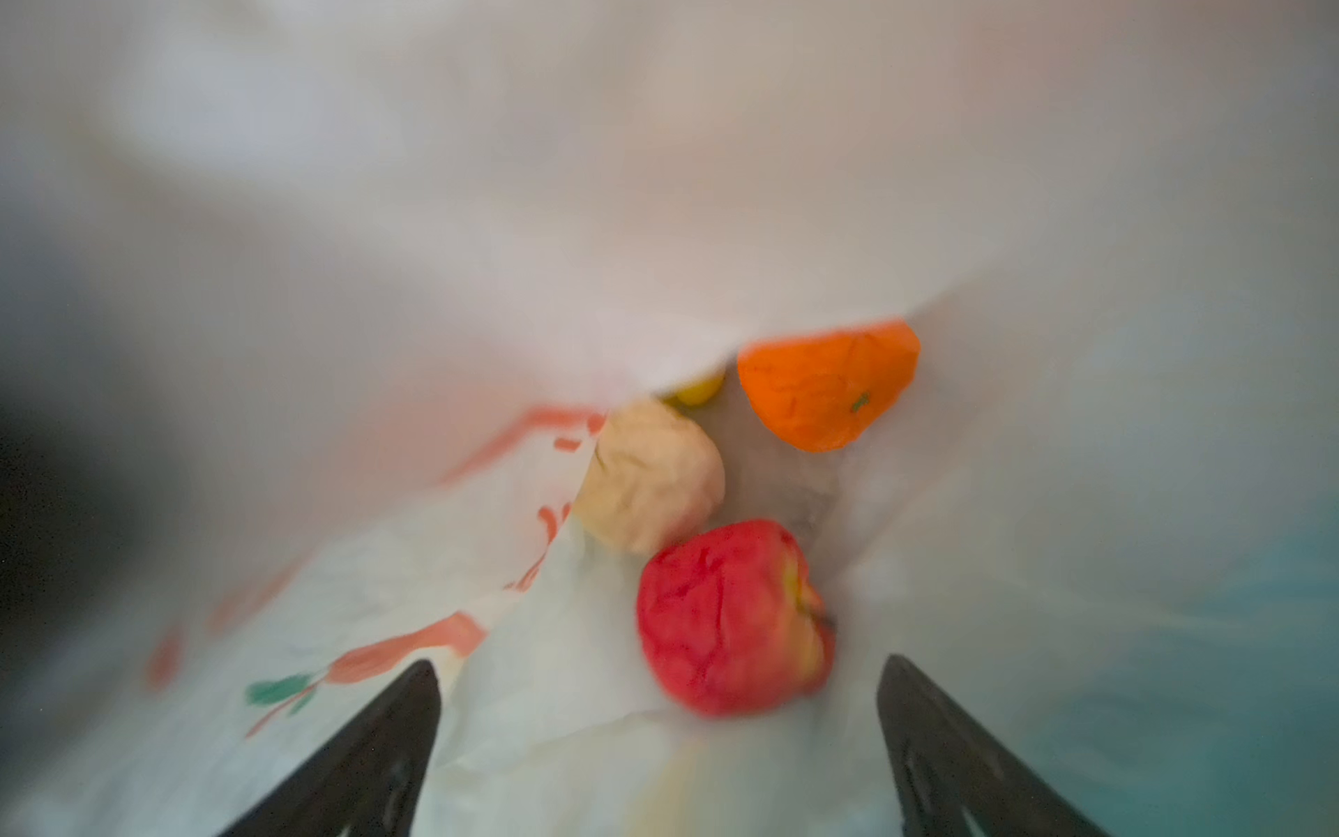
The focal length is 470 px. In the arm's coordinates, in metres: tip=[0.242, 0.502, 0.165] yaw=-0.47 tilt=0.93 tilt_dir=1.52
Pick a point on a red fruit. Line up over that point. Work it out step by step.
Red fruit: at (732, 620)
Going straight down, the gripper lands at: (775, 645)
Error right in the image ≈ -0.013 m
Error up in the image ≈ 0.009 m
Image right, in the arm's axes = (cos(yaw), sin(yaw)) = (cos(-0.47), sin(-0.47)) = (0.892, -0.453)
Image up, in the arm's axes = (-sin(yaw), cos(yaw)) = (0.453, 0.892)
Move = error right × image right + error up × image up = -0.013 × (0.892, -0.453) + 0.009 × (0.453, 0.892) = (-0.008, 0.014) m
New position = tip + move = (0.242, 0.502) + (-0.008, 0.014) = (0.234, 0.516) m
Distance to move = √((-0.008)² + 0.014²) = 0.016 m
Lined up to begin with (within 0.02 m)? 0.016 < 0.02, so yes
